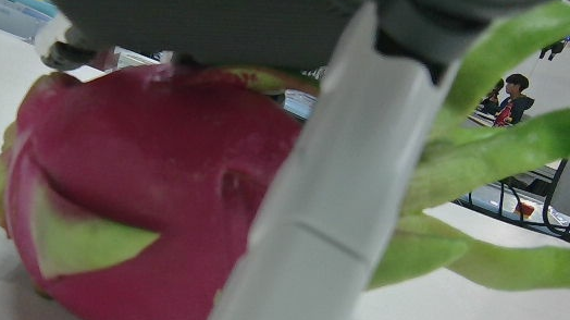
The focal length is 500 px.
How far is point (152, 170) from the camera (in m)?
0.13
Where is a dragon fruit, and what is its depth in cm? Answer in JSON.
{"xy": [131, 175], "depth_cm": 12.9}
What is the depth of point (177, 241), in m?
0.13
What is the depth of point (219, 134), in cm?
12.6
